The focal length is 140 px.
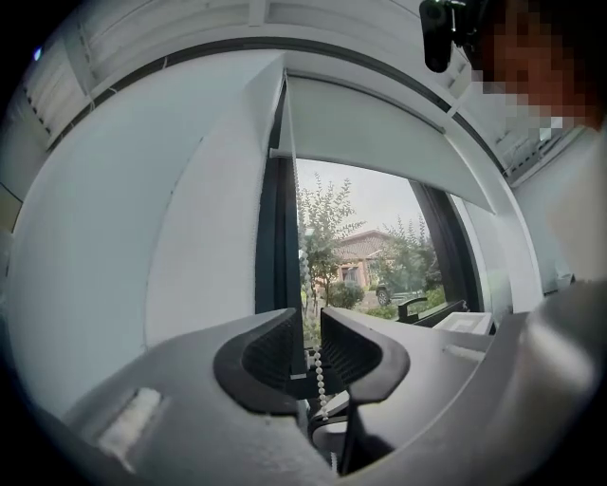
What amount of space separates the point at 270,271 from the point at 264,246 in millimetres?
51

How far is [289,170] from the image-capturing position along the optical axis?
1.298 ft

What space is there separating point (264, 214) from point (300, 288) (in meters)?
0.17

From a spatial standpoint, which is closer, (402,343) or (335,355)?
(402,343)

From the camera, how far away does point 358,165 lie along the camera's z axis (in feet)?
1.13

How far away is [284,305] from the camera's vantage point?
0.895 feet

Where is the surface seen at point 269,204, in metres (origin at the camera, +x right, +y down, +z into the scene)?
(-0.077, -0.081, 0.304)

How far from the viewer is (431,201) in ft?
1.71

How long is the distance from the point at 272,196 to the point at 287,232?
90 millimetres

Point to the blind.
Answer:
(379,133)

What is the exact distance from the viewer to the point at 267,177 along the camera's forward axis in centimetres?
32.8

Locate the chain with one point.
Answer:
[320,371]

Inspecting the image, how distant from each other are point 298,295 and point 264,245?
12.4 cm

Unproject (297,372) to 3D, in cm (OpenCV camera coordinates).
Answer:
(-1.5, 26.4, 22.7)

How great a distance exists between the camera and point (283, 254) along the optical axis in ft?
1.01

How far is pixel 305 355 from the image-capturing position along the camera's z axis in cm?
24.5

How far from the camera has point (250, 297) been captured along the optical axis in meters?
0.23
